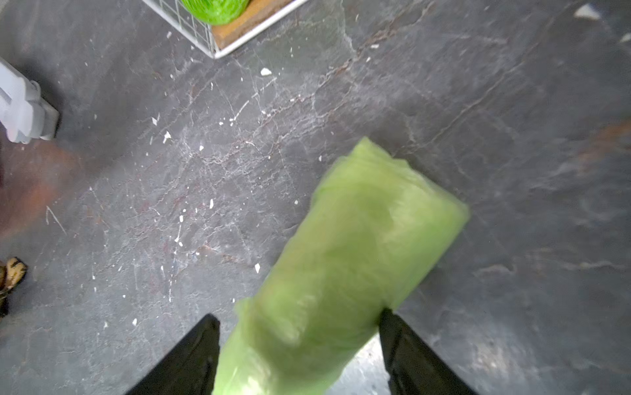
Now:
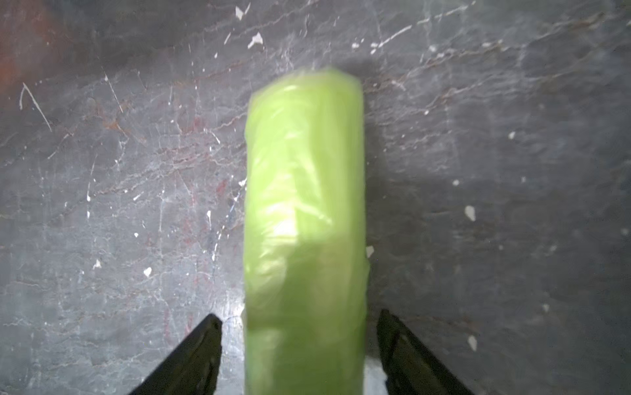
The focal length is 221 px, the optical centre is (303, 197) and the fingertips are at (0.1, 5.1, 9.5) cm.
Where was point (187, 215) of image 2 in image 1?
[150, 272]
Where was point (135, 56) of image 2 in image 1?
[104, 168]
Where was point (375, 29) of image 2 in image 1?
[229, 108]
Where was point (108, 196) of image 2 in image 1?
[104, 272]
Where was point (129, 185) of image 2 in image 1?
[114, 260]
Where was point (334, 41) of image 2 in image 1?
[209, 124]
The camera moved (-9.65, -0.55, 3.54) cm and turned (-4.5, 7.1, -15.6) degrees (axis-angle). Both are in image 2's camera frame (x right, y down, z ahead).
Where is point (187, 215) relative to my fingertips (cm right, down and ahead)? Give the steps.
Match in image 1: (150, 272)
Lens distortion: small
With the camera's turn undone = (150, 272) rotated by (4.5, -7.1, 15.6) degrees = (95, 209)
Shift in x = 95 - 187 = -92 px
Pixels from centre = 95 - 303 = -208 px
Depth = (focal length * move right - pixels from centre * move ahead) / shift = (221 * (-9.65) - (-208) * 3.54) / (-92) = (-2132.65 - (-736.32)) / (-92) = -1396.33 / (-92) = 15.2 cm
Right of the camera = (x - centre x) * depth / focal length = (187 - 303) * 15.2 / 221 = -8.0 cm
Down from the camera = (y - centre y) * depth / focal length = (215 - 197) * 15.2 / 221 = 1.2 cm
From the fingertips = (right, down, depth) - fingertips = (-8.0, 1.2, 15.2) - (0.1, 5.1, 9.5) = (-8.1, -3.9, 5.7) cm
If I closed now, would that point be between the fingertips? no
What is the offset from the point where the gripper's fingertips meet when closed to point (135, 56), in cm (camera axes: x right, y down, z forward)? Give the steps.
Match in image 1: (104, 168)
Lens distortion: small
With the camera's turn undone = (104, 168) rotated by (4.5, -7.1, 15.6) degrees = (63, 80)
Shift in x = 63 - 135 = -72 px
Pixels from centre = 63 - 303 = -240 px
Depth = (focal length * move right - pixels from centre * move ahead) / shift = (221 * (-9.65) - (-240) * 3.54) / (-72) = (-2132.65 - (-849.6)) / (-72) = -1283.05 / (-72) = 17.8 cm
Right of the camera: about -13.5 cm
Down from the camera: about -10.7 cm
From the fingertips = (right, down, depth) - fingertips = (-13.5, -10.7, 17.8) - (0.1, 5.1, 9.5) = (-13.6, -15.8, 8.3) cm
If I closed now, would that point be between the fingertips? no
